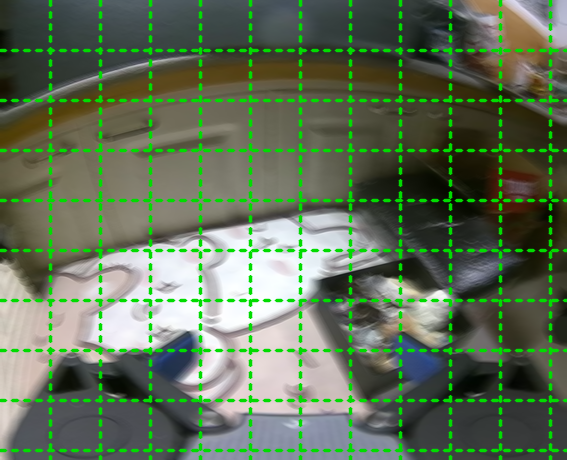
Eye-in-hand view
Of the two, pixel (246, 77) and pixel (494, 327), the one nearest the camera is pixel (246, 77).
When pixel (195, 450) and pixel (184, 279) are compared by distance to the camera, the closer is pixel (195, 450).
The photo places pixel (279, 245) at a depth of 0.59 meters.
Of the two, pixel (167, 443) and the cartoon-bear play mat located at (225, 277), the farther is the cartoon-bear play mat located at (225, 277).
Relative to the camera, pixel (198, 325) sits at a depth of 0.43 meters.
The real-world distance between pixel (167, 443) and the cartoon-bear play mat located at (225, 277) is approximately 0.48 meters.
